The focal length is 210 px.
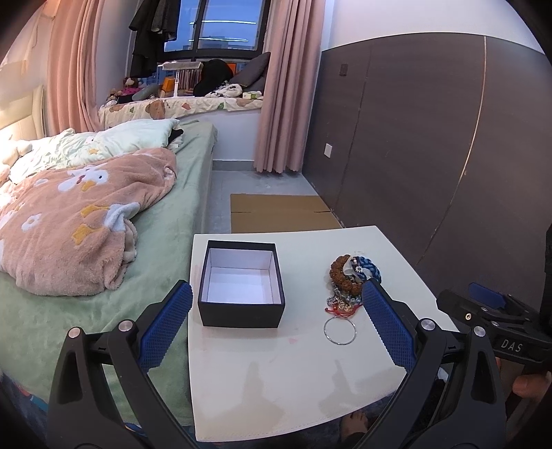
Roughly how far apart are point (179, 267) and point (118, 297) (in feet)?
0.415

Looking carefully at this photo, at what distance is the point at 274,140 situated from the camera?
165.8 centimetres

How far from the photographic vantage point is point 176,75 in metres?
1.366

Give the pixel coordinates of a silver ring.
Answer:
[340,331]

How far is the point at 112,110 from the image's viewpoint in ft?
4.156

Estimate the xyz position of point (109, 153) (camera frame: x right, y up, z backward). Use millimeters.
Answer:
(-675, 277, -632)

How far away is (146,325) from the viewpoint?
0.216 feet

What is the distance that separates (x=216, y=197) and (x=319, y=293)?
125.3 cm

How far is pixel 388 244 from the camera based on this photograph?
18.24 inches

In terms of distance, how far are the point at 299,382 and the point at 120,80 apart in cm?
290.6

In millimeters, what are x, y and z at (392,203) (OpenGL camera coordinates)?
(547, 84, -895)

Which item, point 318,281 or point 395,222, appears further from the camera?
point 395,222

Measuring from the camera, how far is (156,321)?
7.0cm

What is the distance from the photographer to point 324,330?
0.276m

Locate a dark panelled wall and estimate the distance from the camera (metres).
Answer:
[431,139], 0.630 metres

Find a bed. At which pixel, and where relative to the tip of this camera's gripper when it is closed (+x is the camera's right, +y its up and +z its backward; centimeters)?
(104,220), offset (-31.8, 3.7, -16.8)

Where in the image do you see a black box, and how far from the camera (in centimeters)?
(242,284), 32.8 centimeters

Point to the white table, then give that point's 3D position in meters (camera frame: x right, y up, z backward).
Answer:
[285,380], at (0.012, -0.194, -0.206)

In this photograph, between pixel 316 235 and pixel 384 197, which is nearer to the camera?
pixel 316 235

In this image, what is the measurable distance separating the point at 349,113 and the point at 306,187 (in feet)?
2.484

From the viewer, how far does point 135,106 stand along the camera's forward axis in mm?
1316

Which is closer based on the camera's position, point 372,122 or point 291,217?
point 372,122
